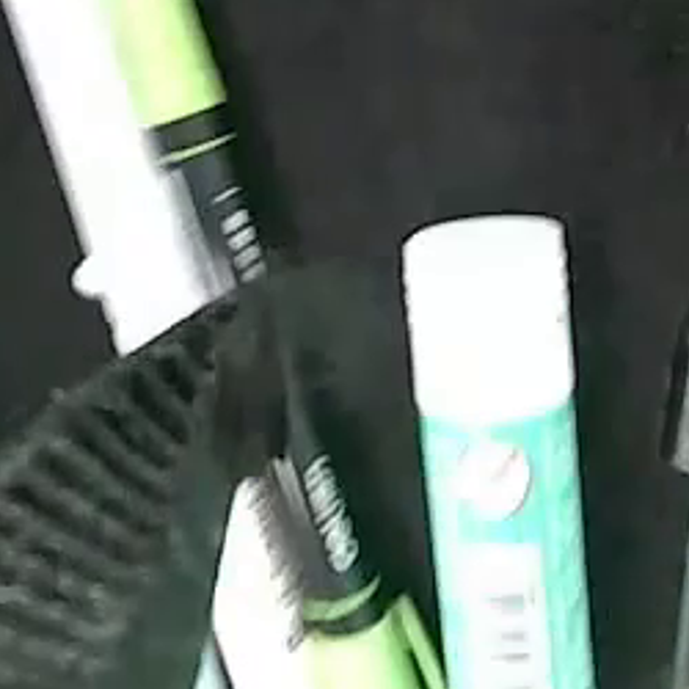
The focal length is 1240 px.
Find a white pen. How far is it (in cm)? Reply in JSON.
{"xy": [75, 100], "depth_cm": 16.2}
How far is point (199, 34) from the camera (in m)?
0.169
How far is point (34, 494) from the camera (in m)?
0.100
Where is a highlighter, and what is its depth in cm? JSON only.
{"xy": [155, 42], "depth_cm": 16.2}
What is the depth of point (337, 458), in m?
0.177
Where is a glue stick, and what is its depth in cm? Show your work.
Pixel: (491, 555)
Endpoints: (431, 529), (582, 518)
Size in the image = sqrt((582 - 431)**2 + (529 - 518)**2) = 151 px
True size ~ 1.9 cm
Depth = focal length * true size / size in the image = 1240 * 1.9 / 151 = 15.6 cm
